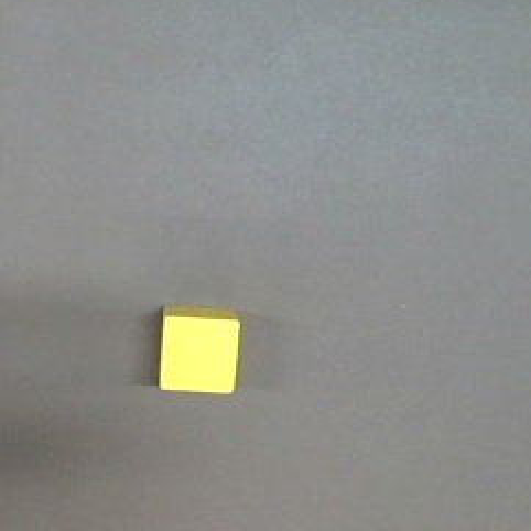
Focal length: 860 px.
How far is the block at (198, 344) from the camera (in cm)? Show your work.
Real size: about 5.7 cm
Opposite edges: (198, 307), (198, 393)
Size in the image = 393 - 307 = 86 px
Distance from the camera = focal length * real size / size in the image = 860 * 5.7 / 86 = 57.0 cm
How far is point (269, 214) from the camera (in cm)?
57.9
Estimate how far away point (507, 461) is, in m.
0.614
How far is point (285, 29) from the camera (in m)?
0.550
